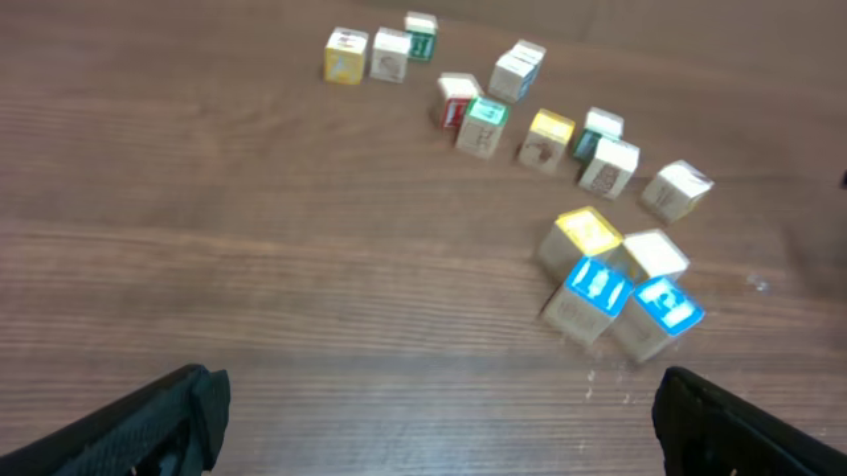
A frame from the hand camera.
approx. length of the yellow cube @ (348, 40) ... 4.5cm
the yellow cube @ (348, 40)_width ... 3.1cm
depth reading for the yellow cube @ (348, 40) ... 35.8cm
